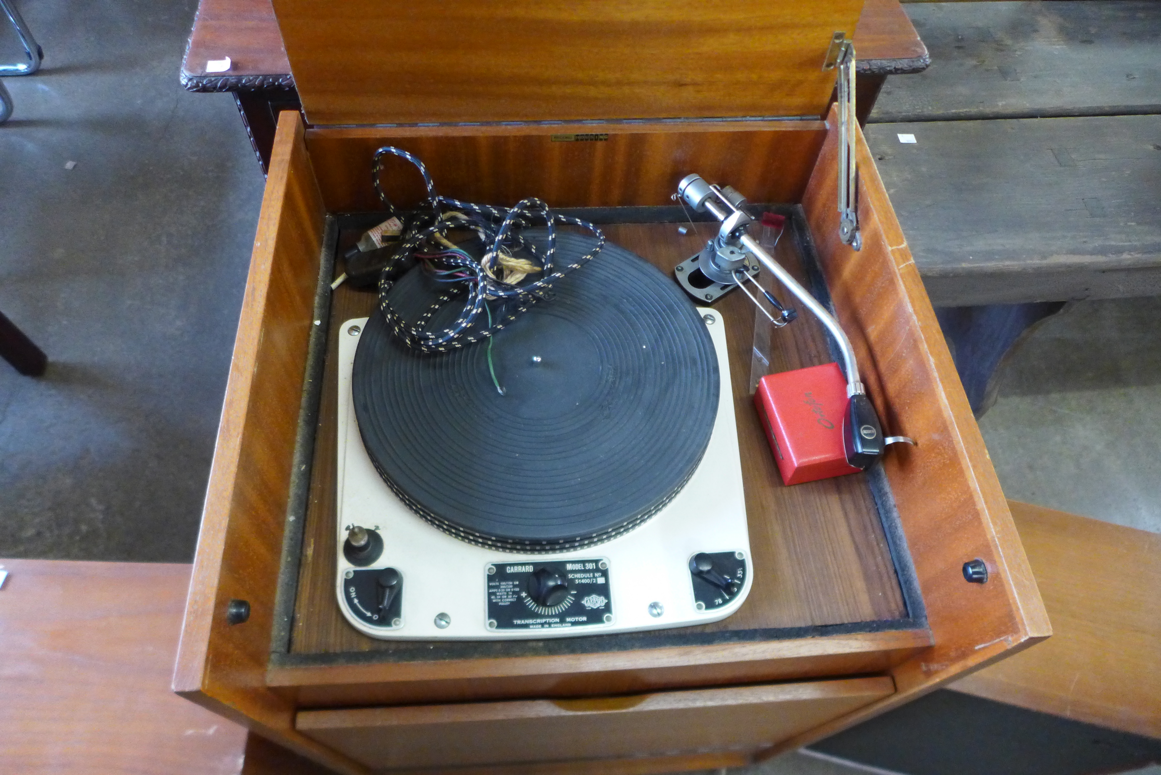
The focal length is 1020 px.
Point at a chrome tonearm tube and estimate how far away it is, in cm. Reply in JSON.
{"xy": [740, 242], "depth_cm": 90.5}
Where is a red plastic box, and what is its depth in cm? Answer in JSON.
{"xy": [806, 422], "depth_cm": 83.7}
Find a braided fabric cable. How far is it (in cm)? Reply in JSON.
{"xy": [471, 268], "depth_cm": 87.8}
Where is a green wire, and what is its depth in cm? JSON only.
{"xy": [490, 353], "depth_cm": 84.1}
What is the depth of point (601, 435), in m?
0.805
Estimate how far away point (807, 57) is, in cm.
88.1
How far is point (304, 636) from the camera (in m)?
0.758
